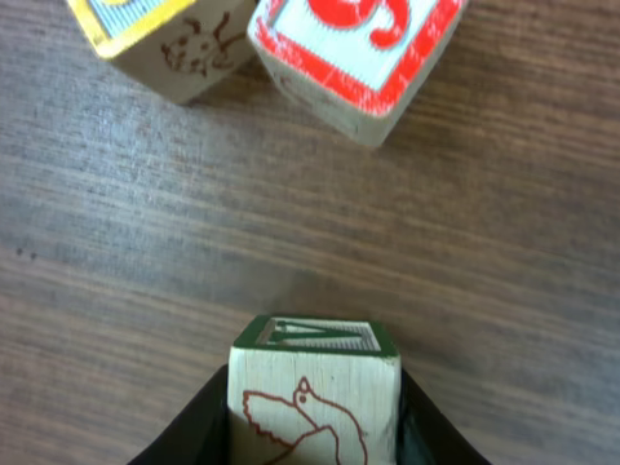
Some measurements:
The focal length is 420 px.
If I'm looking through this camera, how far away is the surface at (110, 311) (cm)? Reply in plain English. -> The surface at (110, 311) appears at a camera distance of 11.0 cm.
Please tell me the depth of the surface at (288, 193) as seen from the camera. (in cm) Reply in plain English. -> The depth of the surface at (288, 193) is 10.5 cm.
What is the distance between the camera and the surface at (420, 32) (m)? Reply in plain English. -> Along the camera's viewing axis, the surface at (420, 32) is 0.070 m out.
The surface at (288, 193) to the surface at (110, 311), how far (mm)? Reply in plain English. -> The real-world distance between the surface at (288, 193) and the surface at (110, 311) is approximately 57 mm.
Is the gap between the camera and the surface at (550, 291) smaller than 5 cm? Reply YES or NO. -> NO
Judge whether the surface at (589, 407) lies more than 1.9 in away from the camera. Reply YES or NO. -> YES
